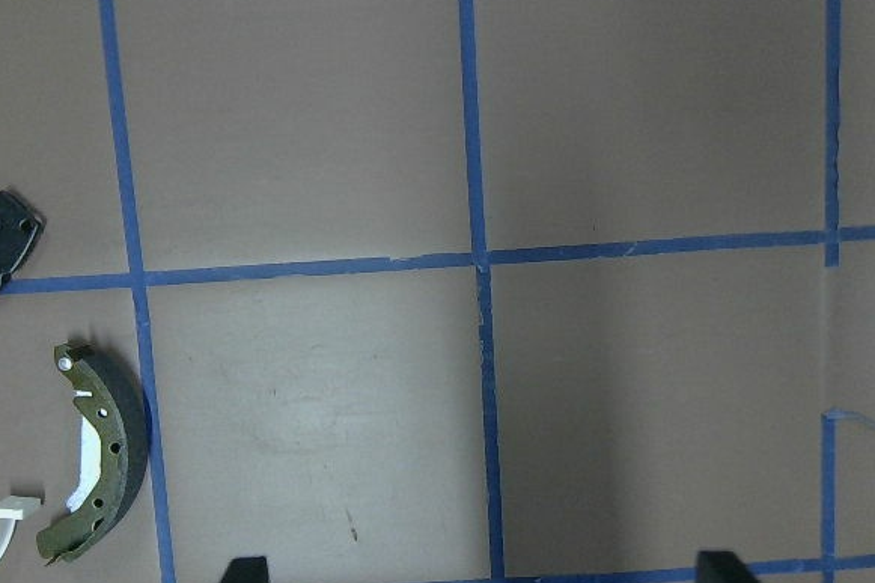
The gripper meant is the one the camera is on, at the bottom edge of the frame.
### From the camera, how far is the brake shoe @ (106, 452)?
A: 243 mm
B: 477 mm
B

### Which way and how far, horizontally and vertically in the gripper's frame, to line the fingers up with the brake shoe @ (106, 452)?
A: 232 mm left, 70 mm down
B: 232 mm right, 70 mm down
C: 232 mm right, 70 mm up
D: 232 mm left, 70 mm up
A

